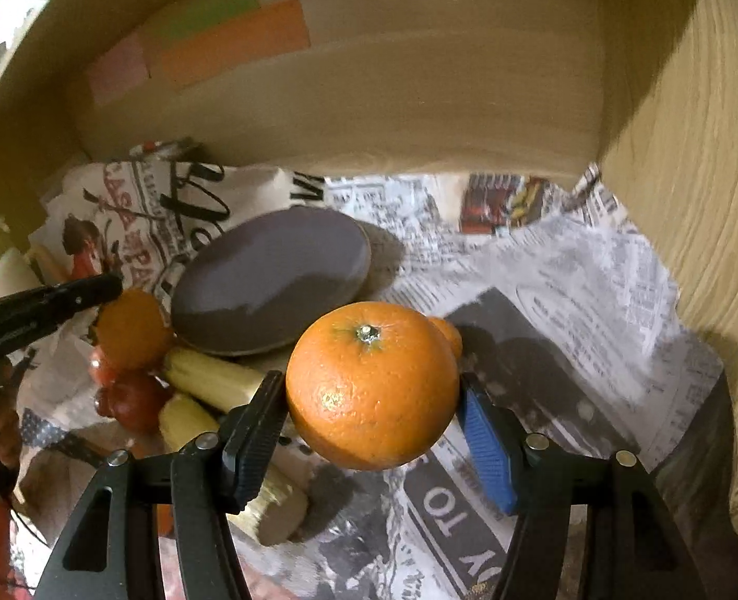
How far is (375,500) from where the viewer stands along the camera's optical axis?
0.473 feet

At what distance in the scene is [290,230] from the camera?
330 mm

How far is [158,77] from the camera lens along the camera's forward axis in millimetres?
287

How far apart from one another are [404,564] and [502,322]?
172 millimetres

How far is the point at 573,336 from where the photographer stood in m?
0.201

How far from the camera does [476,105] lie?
0.281 meters

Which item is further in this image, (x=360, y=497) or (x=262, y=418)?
(x=360, y=497)

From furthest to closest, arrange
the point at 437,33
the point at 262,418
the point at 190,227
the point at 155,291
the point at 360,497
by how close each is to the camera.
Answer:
the point at 190,227, the point at 155,291, the point at 437,33, the point at 360,497, the point at 262,418

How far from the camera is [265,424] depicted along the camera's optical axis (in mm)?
87

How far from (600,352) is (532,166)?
227 millimetres

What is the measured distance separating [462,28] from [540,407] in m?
0.335

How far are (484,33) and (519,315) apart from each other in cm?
27.3

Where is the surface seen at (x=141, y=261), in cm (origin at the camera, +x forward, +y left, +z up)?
(34.0, 29.3, 4.9)

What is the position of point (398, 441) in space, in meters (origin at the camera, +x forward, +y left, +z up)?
(0.090, -0.009, -0.042)

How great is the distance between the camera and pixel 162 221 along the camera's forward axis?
1.026 feet

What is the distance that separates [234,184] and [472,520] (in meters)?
0.378

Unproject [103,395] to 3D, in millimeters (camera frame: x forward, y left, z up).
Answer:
(197, 226, -81)

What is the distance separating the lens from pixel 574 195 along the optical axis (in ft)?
0.992

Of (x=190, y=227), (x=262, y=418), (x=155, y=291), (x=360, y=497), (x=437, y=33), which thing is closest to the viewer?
(x=262, y=418)

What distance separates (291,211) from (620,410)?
0.358m

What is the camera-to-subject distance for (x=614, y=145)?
231mm

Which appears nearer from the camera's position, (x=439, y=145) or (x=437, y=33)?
(x=437, y=33)

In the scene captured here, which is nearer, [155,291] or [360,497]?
[360,497]
